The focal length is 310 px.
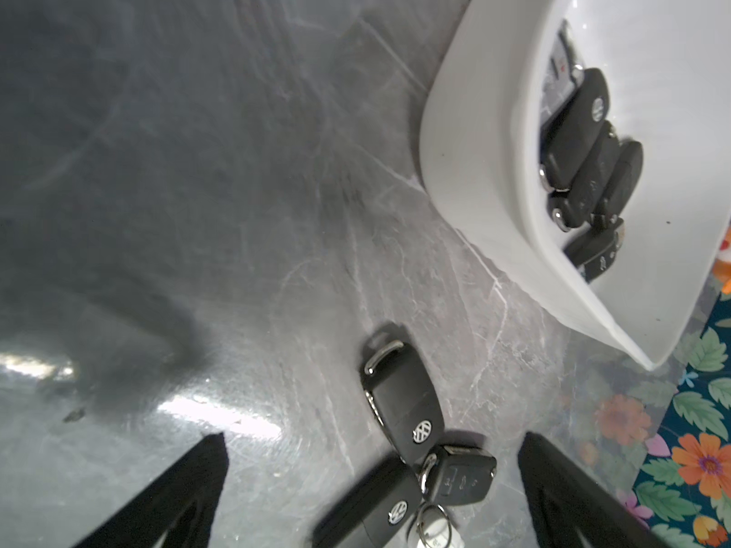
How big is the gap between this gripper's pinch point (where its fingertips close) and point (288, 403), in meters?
0.058

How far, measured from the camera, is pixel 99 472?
0.353 feet

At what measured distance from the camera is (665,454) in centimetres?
49.9

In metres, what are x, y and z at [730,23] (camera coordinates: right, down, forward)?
(0.186, -0.119, 0.148)

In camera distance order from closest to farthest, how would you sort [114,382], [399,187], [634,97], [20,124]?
1. [20,124]
2. [114,382]
3. [399,187]
4. [634,97]

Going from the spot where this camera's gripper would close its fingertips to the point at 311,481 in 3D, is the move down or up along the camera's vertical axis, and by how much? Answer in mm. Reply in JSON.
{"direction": "down", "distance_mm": 45}

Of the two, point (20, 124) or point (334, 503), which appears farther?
point (334, 503)

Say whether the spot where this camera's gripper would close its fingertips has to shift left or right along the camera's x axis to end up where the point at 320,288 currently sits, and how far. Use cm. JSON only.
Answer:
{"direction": "left", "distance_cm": 2.4}

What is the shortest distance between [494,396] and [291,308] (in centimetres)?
17.1

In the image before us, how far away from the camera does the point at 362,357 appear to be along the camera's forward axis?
0.153 meters

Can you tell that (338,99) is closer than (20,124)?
No

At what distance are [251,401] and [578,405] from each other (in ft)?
1.076

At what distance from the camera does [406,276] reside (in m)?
0.157

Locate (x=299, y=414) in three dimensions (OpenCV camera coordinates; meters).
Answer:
(-0.030, 0.060, 0.142)

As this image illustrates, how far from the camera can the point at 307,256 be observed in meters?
0.129

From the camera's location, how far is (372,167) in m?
0.135

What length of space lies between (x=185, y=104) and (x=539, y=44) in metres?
0.105

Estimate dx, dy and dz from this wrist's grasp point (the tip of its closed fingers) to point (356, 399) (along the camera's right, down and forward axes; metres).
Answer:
(-0.009, 0.009, 0.062)

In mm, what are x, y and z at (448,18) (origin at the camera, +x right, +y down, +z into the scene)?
(38, -110, 139)

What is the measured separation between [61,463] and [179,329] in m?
0.051

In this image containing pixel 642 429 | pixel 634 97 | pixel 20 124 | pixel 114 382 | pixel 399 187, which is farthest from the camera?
pixel 642 429

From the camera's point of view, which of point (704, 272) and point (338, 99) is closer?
point (338, 99)

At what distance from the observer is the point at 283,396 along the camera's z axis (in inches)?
5.36

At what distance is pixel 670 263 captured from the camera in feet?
0.717

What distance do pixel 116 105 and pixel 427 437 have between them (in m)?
0.184

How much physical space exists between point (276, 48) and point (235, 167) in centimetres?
4.1

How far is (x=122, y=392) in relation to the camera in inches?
4.18
